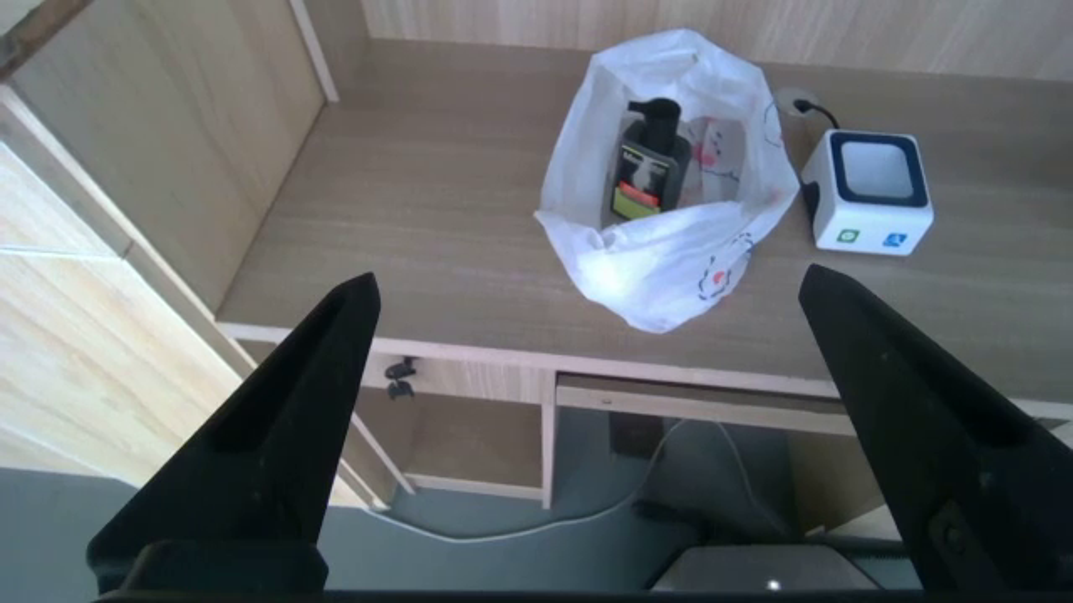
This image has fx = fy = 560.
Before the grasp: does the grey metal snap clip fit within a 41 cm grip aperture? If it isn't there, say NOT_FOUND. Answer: NOT_FOUND
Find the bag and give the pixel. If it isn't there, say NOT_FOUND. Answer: [671, 250]
